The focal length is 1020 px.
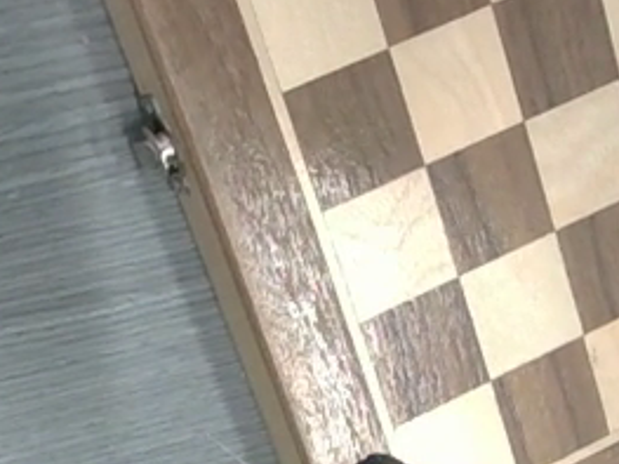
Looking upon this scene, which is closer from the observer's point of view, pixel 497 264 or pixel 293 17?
pixel 293 17

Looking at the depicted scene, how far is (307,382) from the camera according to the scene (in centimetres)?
26.2

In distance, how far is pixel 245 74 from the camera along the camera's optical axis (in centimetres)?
24.8

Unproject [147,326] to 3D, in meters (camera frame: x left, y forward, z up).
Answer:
(0.044, 0.269, -0.025)

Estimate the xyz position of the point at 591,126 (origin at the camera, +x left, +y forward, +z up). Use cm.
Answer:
(-7.1, 28.8, 2.6)

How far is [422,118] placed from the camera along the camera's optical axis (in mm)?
268

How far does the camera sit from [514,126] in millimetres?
278

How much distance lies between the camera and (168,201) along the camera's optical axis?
0.269 m

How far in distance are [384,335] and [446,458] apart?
0.130ft

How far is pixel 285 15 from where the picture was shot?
25.1cm

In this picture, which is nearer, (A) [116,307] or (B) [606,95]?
(A) [116,307]

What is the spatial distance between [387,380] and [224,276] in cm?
5.0

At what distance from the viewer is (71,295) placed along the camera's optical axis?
260 mm

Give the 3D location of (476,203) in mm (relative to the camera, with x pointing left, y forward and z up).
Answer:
(-41, 276, 6)

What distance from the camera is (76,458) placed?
0.863 feet

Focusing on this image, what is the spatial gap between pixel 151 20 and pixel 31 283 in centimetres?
7.3

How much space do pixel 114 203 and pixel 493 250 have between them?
0.099 m

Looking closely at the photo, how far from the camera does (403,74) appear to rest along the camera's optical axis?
265mm

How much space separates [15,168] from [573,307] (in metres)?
0.153

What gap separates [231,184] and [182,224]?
0.028 metres
